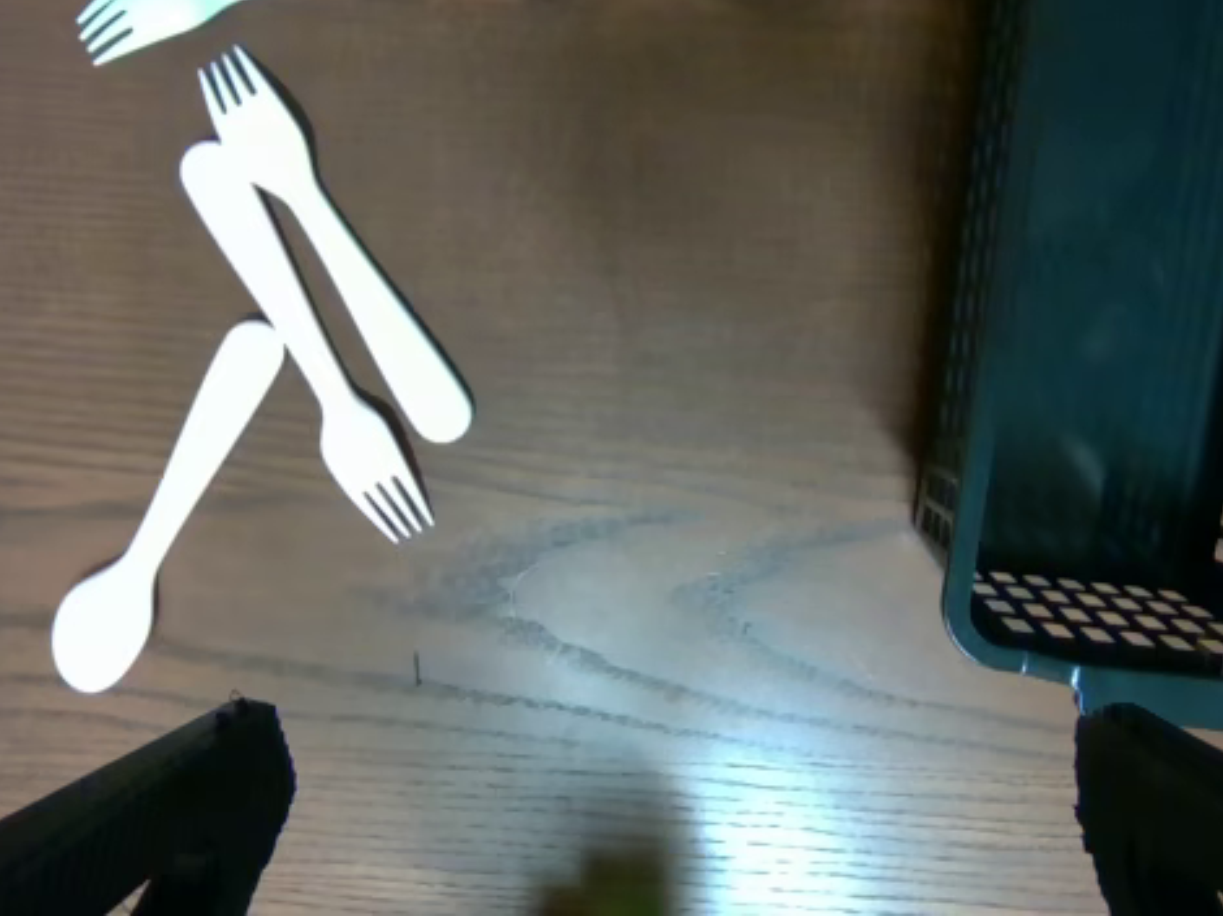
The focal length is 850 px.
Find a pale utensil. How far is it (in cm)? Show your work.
Pixel: (105, 615)
Edges: (72, 685), (254, 320)
Apparent size = sqrt((254 - 72)**2 + (685 - 320)**2) = 408 px
True size ~ 16.1 cm
Depth = focal length * true size / apparent size = 850 * 16.1 / 408 = 33.5 cm
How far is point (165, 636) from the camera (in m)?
0.323
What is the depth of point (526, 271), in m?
0.309
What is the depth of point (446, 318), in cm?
31.1
